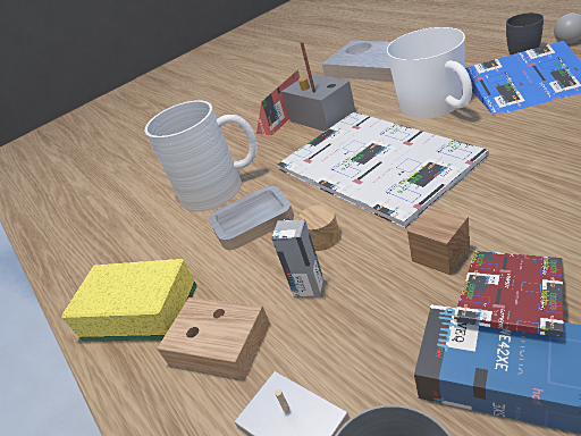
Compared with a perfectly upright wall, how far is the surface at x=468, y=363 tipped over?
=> 90 degrees
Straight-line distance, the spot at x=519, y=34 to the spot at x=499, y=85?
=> 94 mm
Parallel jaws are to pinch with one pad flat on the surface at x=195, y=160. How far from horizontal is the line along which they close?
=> 0 degrees
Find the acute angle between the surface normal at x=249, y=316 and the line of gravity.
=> 1 degree
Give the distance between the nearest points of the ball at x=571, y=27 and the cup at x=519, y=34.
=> 21 mm
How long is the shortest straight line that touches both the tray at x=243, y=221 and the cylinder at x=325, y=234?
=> 32 mm
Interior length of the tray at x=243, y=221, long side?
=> 72 mm
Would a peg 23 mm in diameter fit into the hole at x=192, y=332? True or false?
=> False
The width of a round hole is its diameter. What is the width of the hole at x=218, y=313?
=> 11 mm
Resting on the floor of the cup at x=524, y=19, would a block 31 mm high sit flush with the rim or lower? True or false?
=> True
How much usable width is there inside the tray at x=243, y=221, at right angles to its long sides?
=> 46 mm
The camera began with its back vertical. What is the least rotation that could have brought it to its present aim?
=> 37 degrees
